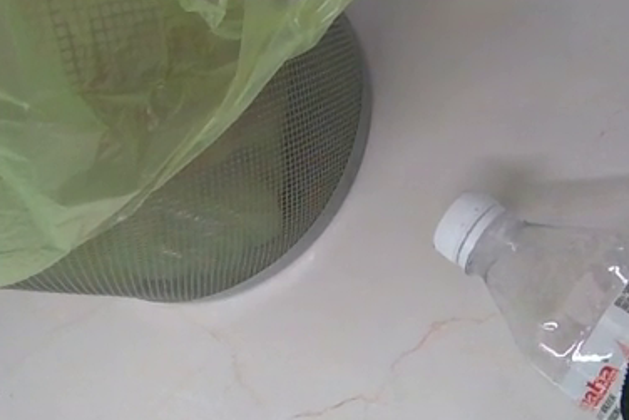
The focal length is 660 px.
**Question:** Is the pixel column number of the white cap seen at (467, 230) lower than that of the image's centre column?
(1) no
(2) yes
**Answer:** 1

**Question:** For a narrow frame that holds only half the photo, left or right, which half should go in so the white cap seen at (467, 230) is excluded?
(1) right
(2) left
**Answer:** 2

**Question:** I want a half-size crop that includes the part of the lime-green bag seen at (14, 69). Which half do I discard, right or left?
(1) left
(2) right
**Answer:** 2

